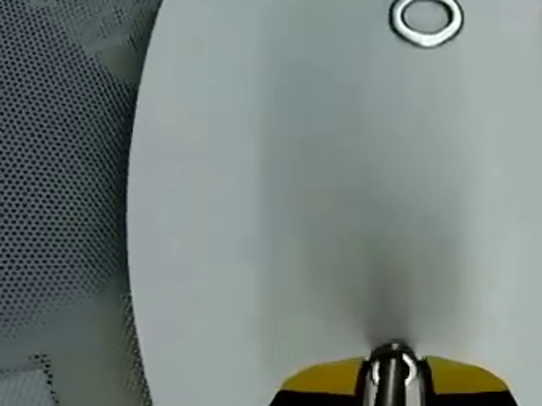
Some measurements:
Find out if the spot at pixel 307,267 is farther than 30 centimeters from the camera
(yes/no) -> no
The spot at pixel 146,230 or the spot at pixel 405,31, which one's closer? -> spot at pixel 405,31
Less than 30 centimeters between the lens and the spot at pixel 167,154? (yes/no) -> yes
Camera distance of the spot at pixel 168,16 (cm)? Just the number. -> 19.6
Camera-to-spot at pixel 187,363 range (cm)? Just the number. -> 16.7
